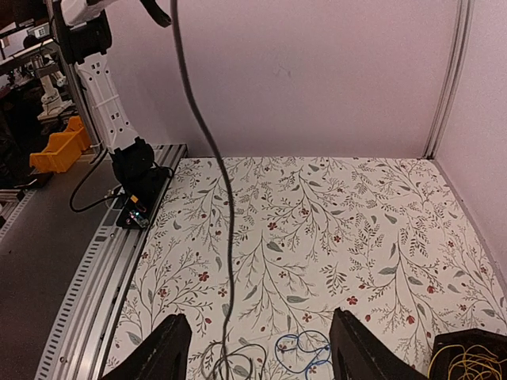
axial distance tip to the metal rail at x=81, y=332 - 14.9 centimeters
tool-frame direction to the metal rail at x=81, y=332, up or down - down
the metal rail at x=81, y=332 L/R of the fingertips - left
